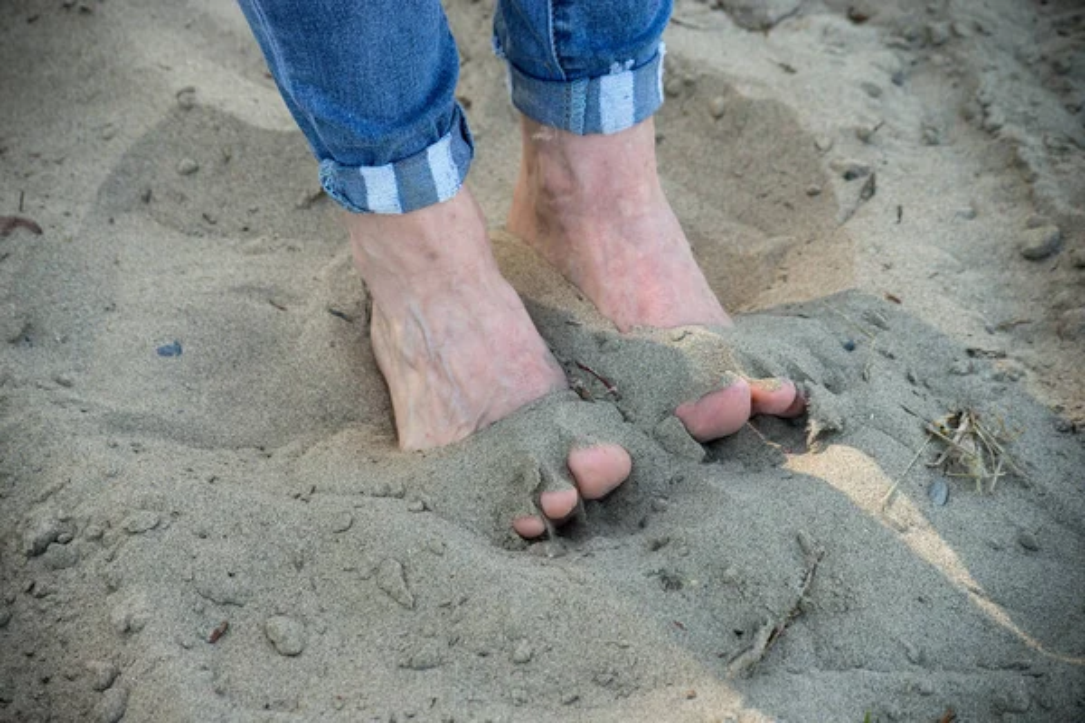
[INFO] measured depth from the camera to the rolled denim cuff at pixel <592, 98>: 100 cm.
